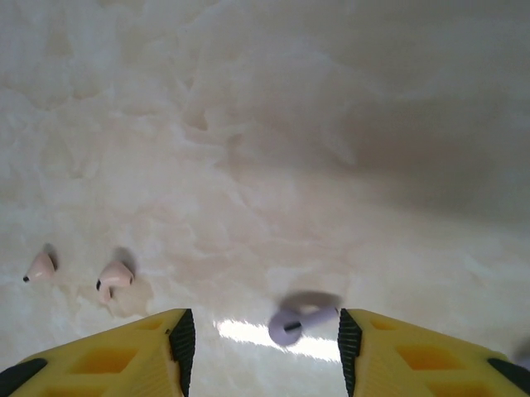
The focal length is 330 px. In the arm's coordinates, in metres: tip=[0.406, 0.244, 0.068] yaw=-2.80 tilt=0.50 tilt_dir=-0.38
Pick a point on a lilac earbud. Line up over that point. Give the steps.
Lilac earbud: at (287, 324)
Spot straight below the gripper: (314, 267)
Gap right in the picture ≈ -0.008 m
Gap up in the picture ≈ -0.023 m
Picture right, in the arm's axes = (cos(yaw), sin(yaw)) = (cos(-2.80), sin(-2.80)) = (-0.942, -0.335)
Picture up, in the arm's axes = (-sin(yaw), cos(yaw)) = (0.335, -0.942)
Move = gap right × picture right + gap up × picture up = -0.008 × (-0.942, -0.335) + (-0.023) × (0.335, -0.942) = (0.000, 0.024) m
Target = tip + move = (0.406, 0.244) + (0.000, 0.024) = (0.406, 0.268) m
Distance to move = √(0.000² + 0.024²) = 0.024 m
Lined up before moving (within 0.02 m)? 0.024 ≥ 0.02, so no
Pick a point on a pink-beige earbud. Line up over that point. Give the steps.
Pink-beige earbud: at (114, 275)
Spot straight below the gripper: (314, 267)
Gap right in the picture ≈ -0.106 m
Gap up in the picture ≈ -0.013 m
Picture right, in the arm's axes = (cos(yaw), sin(yaw)) = (cos(-2.80), sin(-2.80)) = (-0.942, -0.335)
Picture up, in the arm's axes = (-sin(yaw), cos(yaw)) = (0.335, -0.942)
Move = gap right × picture right + gap up × picture up = -0.106 × (-0.942, -0.335) + (-0.013) × (0.335, -0.942) = (0.095, 0.048) m
Target = tip + move = (0.406, 0.244) + (0.095, 0.048) = (0.501, 0.292) m
Distance to move = √(0.095² + 0.048²) = 0.106 m
Lined up before moving (within 0.02 m)? 0.106 ≥ 0.02, so no
